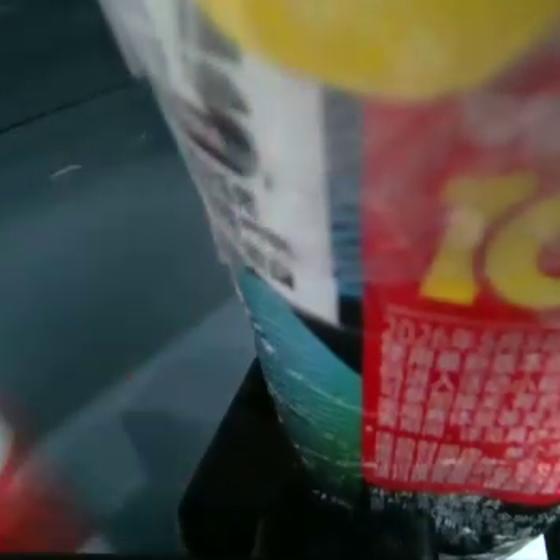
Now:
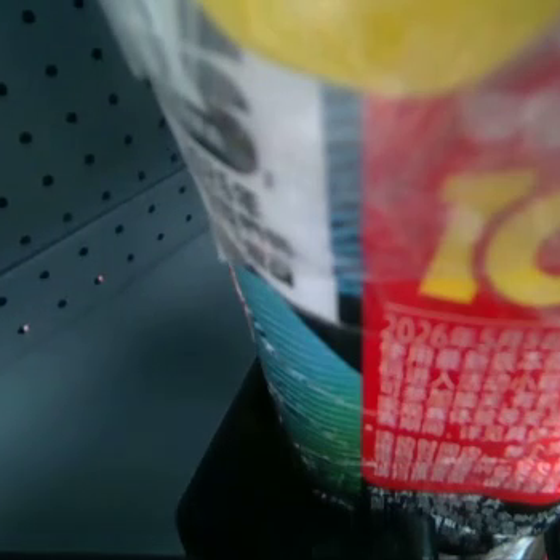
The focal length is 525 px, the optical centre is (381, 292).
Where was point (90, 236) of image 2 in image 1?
[60, 122]
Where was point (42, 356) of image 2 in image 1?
[7, 235]
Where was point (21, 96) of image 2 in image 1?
out of view
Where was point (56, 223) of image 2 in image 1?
[27, 101]
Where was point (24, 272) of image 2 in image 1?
out of view
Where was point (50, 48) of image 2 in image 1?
out of view
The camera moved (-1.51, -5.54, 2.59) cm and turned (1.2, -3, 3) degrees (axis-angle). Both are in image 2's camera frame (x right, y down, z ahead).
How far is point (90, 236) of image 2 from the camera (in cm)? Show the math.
Match in image 1: (60, 122)
Lens distortion: small
With the camera's turn undone = (60, 122) rotated by (-1.2, 3, -3) degrees = (91, 155)
Disparity in y = 155 − 236 = -81 px
Pixels from centre = 155 − 292 = -137 px
Depth = (focal length × move down − pixels from centre × move ahead) ÷ disparity = (525 × (-5.54) − (-137) × 2.59) ÷ (-81) = (-2908.5 − (-354.83)) ÷ (-81) = -2553.67 ÷ (-81) = 31.5 cm
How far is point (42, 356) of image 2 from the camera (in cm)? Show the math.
Match in image 1: (7, 235)
Lens distortion: too large to triangulate
Depth ≈ 31.1 cm
